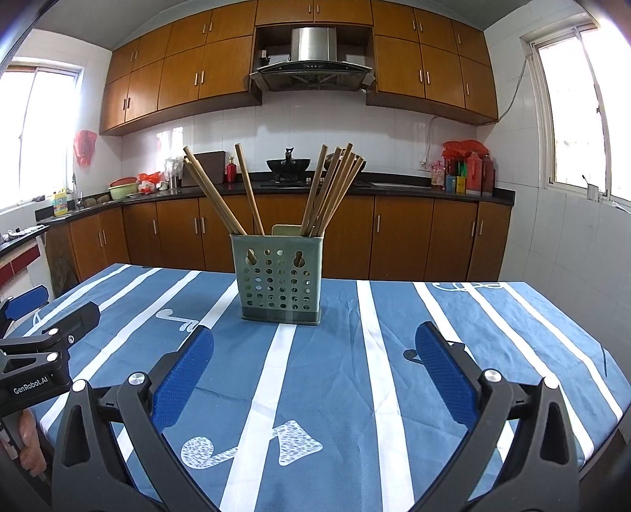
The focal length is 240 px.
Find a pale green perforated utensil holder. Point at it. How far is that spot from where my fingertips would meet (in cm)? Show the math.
Where the fingertips would meet: at (317, 322), depth ~ 12.9 cm
Pale green perforated utensil holder: at (279, 288), depth ~ 35.8 cm
Ahead = object depth - fingertip depth = 35.8 - 12.9 = 22.9 cm
Right of the fingertips ~ -5.5 cm
Down from the fingertips ~ 1.3 cm
Total distance = sqrt(ahead**2 + right**2 + down**2) = sqrt(22.9**2 + (-5.5)**2 + 1.3**2) = 23.6 cm
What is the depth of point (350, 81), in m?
1.501
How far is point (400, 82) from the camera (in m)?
1.356
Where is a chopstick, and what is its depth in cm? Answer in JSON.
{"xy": [305, 226], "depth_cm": 31.8}
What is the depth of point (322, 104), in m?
1.751
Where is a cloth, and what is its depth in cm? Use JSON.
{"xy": [294, 418], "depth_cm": 20.7}
